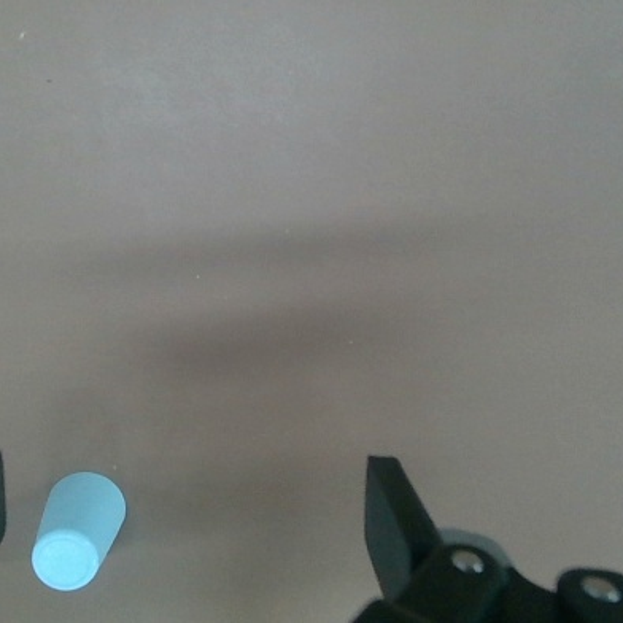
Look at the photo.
**Question:** In the real world, how wide is the blue cup?
(A) 0.066 m (B) 0.299 m (C) 0.140 m (D) 0.638 m
**Answer:** A

**Question:** Depth of the blue cup from the viewer?
(A) 0.531 m (B) 0.242 m
**Answer:** A

